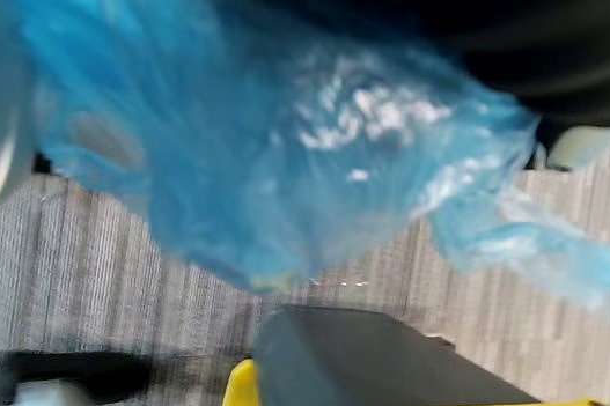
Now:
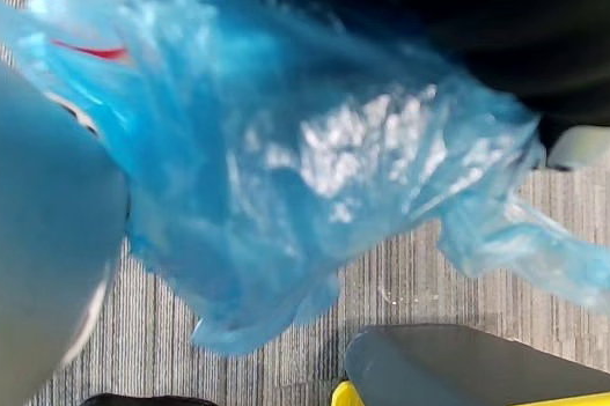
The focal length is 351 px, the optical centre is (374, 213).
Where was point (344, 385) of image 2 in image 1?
[246, 363]
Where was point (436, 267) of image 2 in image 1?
[372, 253]
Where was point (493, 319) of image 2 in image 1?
[421, 313]
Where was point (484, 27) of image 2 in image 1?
on the gripper
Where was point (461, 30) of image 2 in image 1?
on the gripper
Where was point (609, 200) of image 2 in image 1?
[556, 212]
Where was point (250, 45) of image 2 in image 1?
out of view
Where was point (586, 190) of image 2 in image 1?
[535, 198]
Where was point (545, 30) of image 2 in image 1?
on the gripper
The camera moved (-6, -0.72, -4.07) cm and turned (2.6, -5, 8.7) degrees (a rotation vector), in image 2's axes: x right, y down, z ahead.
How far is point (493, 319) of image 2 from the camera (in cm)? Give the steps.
In image 1: (421, 313)
Lens distortion: small
With the camera's turn undone = (421, 313) rotated by (-2.6, 5, -8.7) degrees = (470, 321)
Shift in x = 470 - 493 = -23 px
Pixels from centre = 470 - 374 = 96 px
Depth = (focal length * move right - pixels from centre * move ahead) / shift = (351 * (-6) - 96 * (-4.07)) / (-23) = (-2106 - (-390.72)) / (-23) = -1715.28 / (-23) = 74.6 cm
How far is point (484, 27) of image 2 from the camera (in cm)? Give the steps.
In image 1: it moves with the camera, so can't triangulate
Estimated depth ≈ 5.4 cm
